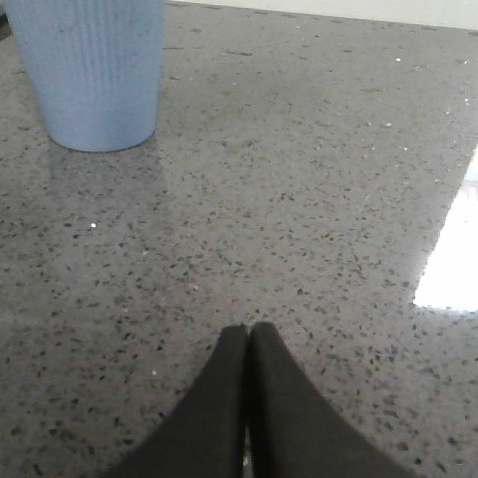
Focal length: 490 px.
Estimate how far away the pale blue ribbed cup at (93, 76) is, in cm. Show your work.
True span: about 6.0 cm
Edge pixels: (28, 76), (159, 76)
Apparent span = 159 - 28 = 131 px
Distance = focal length * true span / apparent span = 490 * 6.0 / 131 = 22.4 cm
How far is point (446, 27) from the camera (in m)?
0.516
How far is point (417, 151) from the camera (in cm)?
28.1
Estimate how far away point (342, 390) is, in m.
0.149
